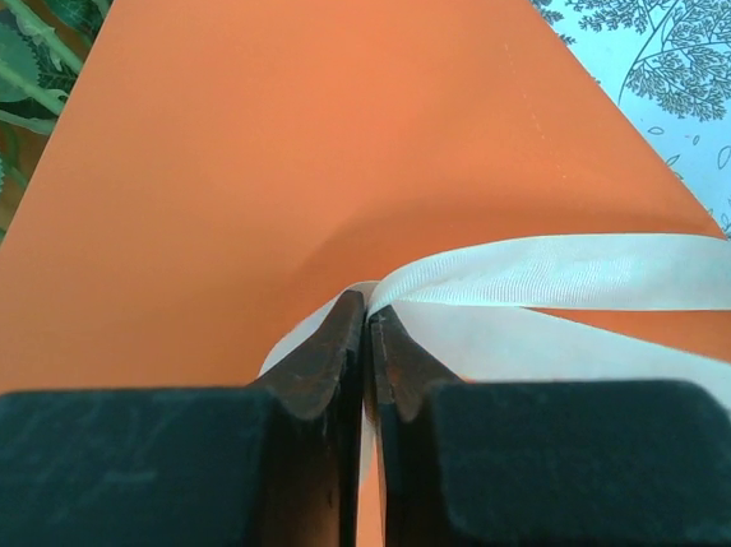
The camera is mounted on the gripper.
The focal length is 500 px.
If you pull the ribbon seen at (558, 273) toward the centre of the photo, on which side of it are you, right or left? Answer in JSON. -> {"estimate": "left"}
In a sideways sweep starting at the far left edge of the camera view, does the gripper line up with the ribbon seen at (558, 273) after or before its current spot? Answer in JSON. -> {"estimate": "after"}
